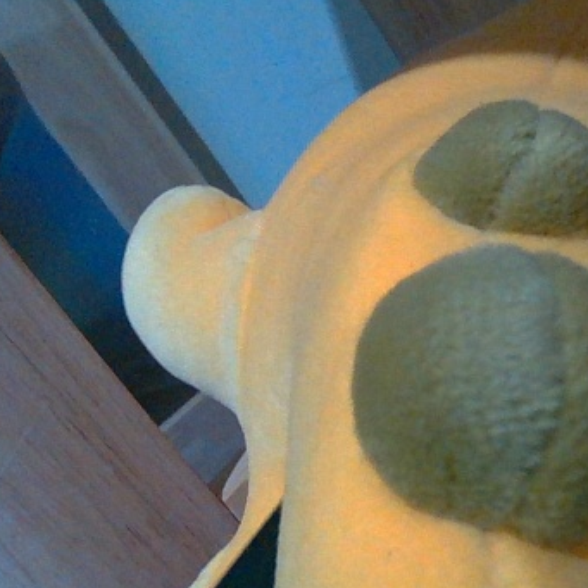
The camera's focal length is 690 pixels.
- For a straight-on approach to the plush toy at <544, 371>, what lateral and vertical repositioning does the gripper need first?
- Right by 0.4 centimeters / up by 4.0 centimeters.
